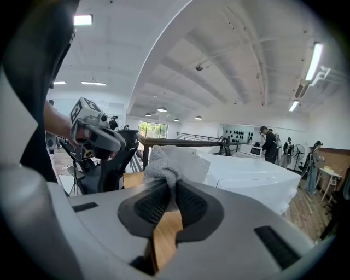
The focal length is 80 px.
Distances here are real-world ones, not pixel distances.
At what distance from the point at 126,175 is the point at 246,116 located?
6655 mm

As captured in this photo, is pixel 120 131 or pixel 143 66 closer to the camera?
pixel 120 131

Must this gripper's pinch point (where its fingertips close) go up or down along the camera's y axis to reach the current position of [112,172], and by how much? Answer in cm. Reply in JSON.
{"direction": "down", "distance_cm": 24.4}

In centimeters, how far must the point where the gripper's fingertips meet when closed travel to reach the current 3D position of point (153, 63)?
160.4

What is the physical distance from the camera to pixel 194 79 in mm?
3465

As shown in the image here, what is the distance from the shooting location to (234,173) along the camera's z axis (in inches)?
9.25

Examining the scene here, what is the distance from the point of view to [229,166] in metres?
0.293

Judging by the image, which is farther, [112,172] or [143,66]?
[143,66]

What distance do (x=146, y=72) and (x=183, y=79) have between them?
3.034 m

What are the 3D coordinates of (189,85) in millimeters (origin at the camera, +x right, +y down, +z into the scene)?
(804, -2993, 4007)

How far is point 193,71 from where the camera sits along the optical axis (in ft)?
9.769

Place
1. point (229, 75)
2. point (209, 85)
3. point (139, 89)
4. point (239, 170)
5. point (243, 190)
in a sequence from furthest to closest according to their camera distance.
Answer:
point (209, 85) → point (229, 75) → point (139, 89) → point (239, 170) → point (243, 190)

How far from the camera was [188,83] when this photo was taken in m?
3.884

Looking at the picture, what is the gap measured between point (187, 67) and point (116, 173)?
13.249 ft

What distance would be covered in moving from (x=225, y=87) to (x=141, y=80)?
4.203 m

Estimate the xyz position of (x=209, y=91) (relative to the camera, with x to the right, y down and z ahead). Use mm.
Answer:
(2080, -2871, 4310)

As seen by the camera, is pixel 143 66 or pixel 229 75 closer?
pixel 143 66

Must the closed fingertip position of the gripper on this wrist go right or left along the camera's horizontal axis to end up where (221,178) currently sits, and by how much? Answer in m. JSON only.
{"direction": "right", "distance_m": 0.143}

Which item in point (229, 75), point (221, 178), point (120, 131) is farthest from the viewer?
point (229, 75)

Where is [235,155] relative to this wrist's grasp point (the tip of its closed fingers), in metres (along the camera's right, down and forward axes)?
(1.142, 0.234, 1.229)

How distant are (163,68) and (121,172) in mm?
4007

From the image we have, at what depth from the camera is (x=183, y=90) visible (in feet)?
15.321

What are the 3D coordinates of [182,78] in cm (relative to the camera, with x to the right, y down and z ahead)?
(37.5, -302.3, 352.6)

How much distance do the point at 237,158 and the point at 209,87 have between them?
16.084 ft

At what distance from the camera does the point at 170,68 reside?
113.62 inches

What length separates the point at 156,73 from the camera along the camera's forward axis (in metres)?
3.253

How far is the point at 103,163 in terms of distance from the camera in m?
0.482
